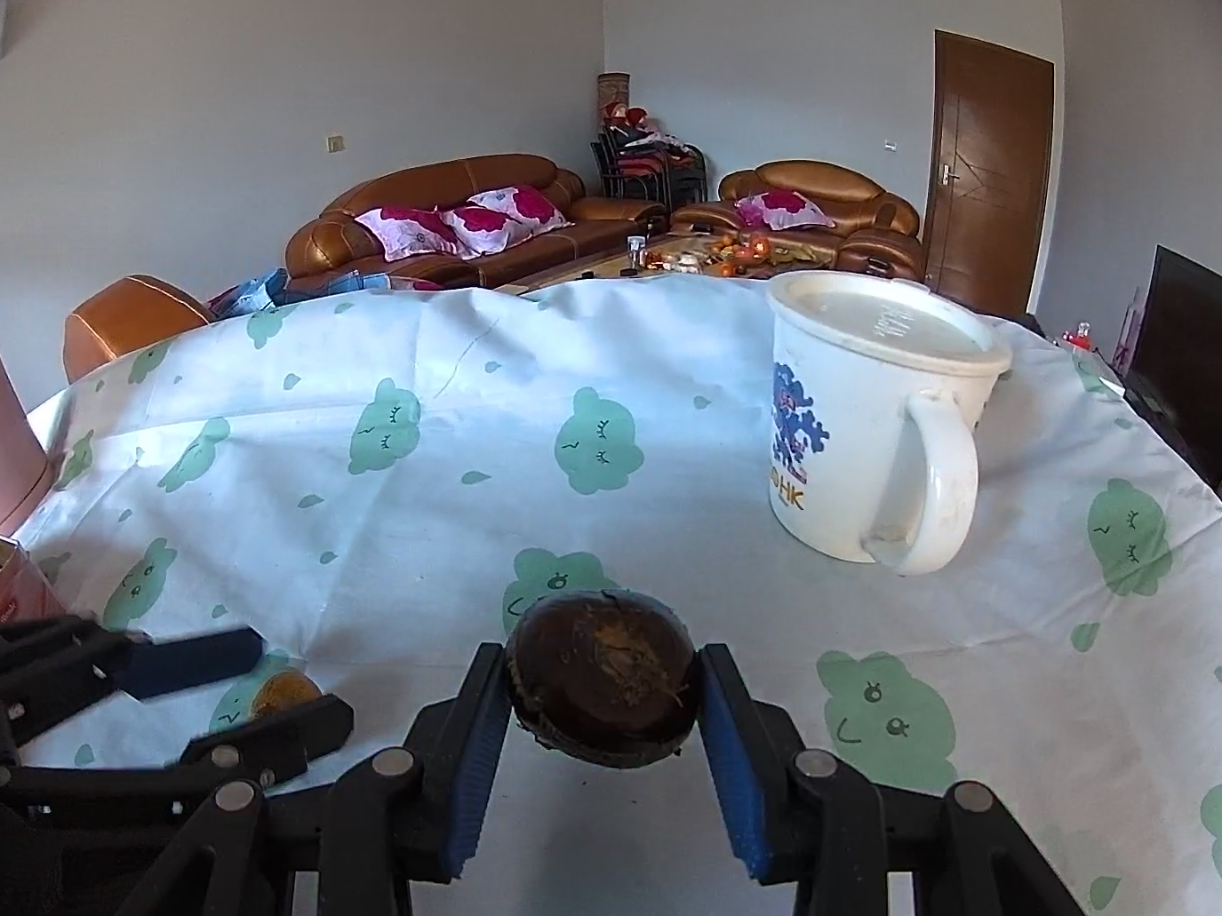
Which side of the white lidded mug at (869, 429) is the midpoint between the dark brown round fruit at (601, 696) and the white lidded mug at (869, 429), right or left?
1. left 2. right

1

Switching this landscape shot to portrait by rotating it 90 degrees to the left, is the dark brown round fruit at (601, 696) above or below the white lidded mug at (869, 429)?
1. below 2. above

1

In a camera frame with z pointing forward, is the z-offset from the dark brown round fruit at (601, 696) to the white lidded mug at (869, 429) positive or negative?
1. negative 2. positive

2

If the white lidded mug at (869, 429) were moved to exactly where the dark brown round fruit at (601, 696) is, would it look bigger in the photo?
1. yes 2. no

1

